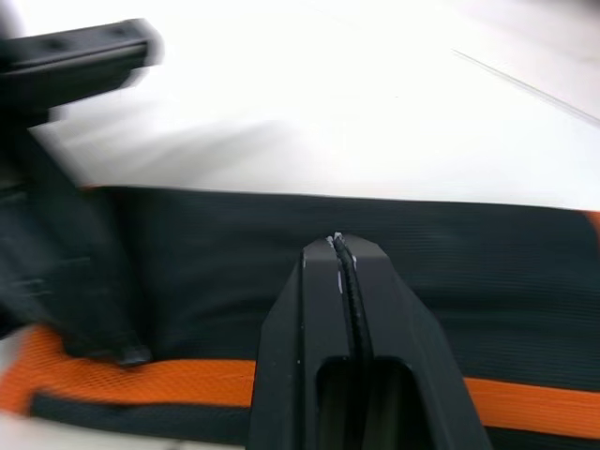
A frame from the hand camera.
depth of the spot at pixel <374, 423>:
0.06 m
measured depth of the spot at pixel <443, 230>:
0.12 m
less depth (the spot at pixel <240, 194> vs the spot at pixel <519, 330>):
The spot at pixel <519, 330>
the spot at pixel <184, 434> z-depth:
0.09 m
line length the spot at pixel <443, 230> to the spot at pixel <184, 434>:
0.09 m
